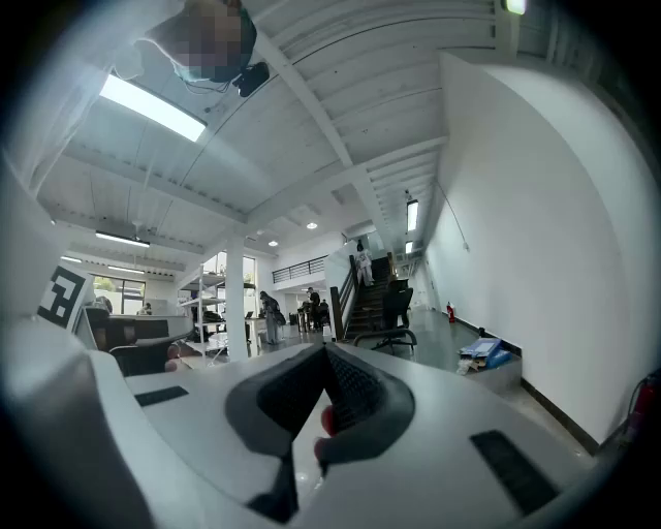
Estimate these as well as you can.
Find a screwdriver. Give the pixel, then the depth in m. I'd need a view that shows the screwdriver, and this one doesn't.
